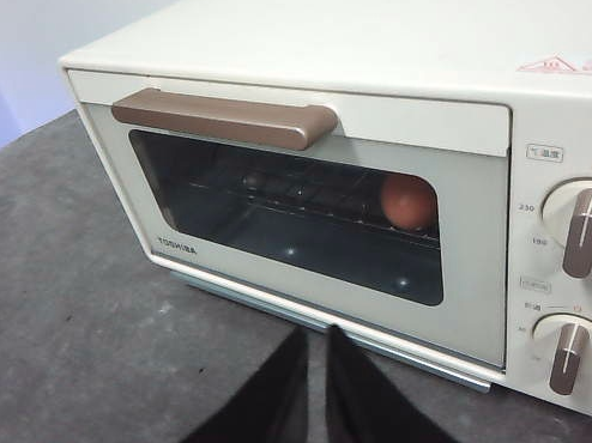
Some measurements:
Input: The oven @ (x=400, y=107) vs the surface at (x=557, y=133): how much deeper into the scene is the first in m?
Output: About 0.032 m.
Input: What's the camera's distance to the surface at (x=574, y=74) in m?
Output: About 0.202 m.
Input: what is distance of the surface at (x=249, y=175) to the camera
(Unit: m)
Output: About 0.505 m.
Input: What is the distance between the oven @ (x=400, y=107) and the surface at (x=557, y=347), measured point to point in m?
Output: About 0.129 m.
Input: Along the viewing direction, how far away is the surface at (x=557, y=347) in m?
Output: About 0.242 m.
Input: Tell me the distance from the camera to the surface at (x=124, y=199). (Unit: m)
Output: About 0.424 m.
